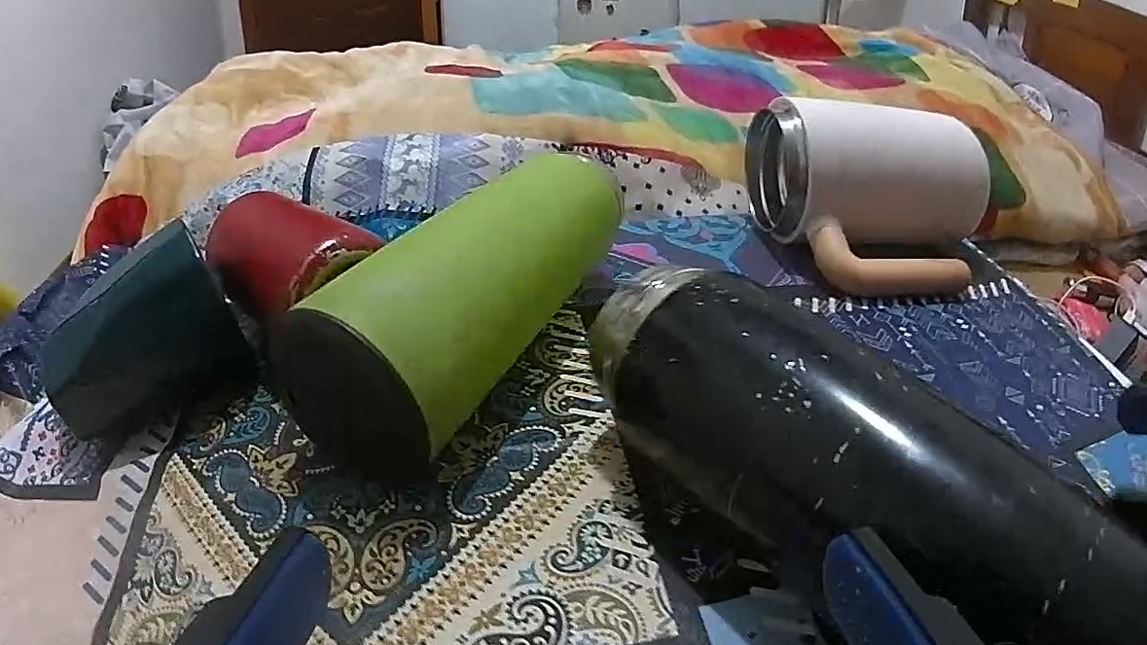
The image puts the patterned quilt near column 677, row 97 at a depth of 67.8cm.
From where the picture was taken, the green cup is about 15.0cm away.
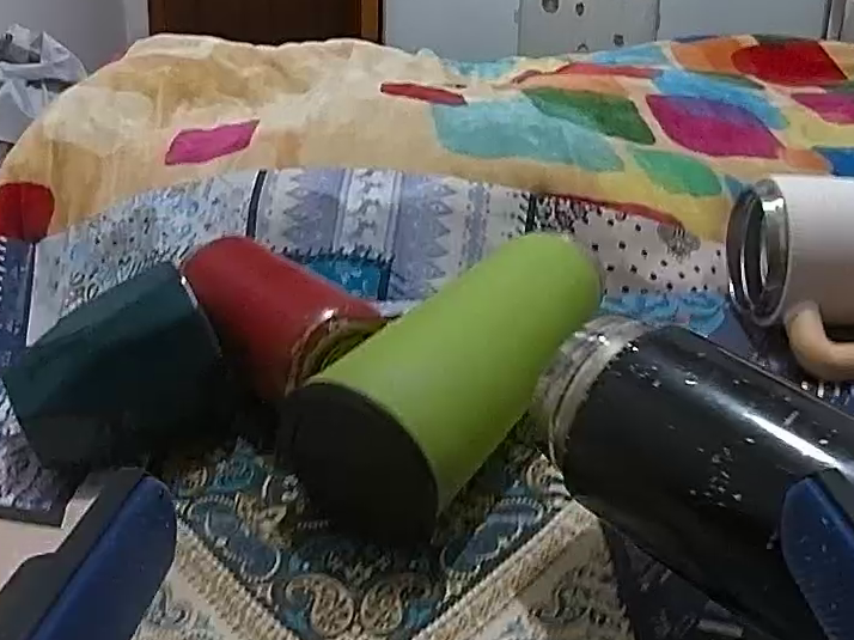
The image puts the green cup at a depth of 22.3cm.
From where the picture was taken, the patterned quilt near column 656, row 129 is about 80.9cm away.
